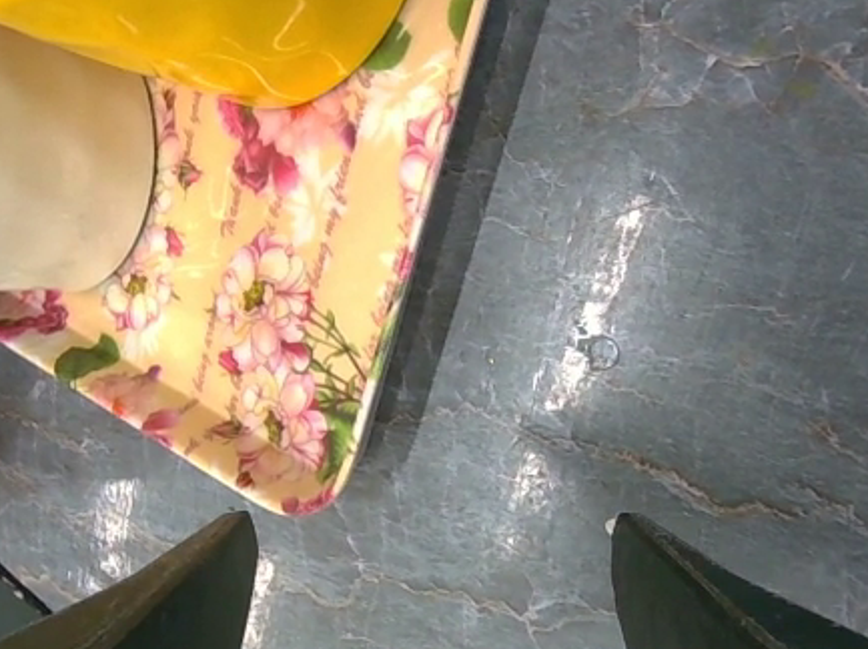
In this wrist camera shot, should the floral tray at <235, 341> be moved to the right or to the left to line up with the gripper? right
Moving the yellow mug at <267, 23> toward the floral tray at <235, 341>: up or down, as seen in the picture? down
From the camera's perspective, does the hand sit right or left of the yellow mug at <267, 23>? right
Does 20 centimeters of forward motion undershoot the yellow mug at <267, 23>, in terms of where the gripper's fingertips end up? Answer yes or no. No
